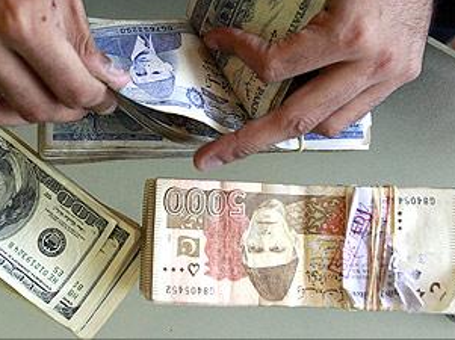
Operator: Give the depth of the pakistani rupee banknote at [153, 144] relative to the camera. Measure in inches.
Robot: I'd say 31.9 inches.
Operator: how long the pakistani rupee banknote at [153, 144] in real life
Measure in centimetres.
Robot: I make the pakistani rupee banknote at [153, 144] about 17.0 centimetres.
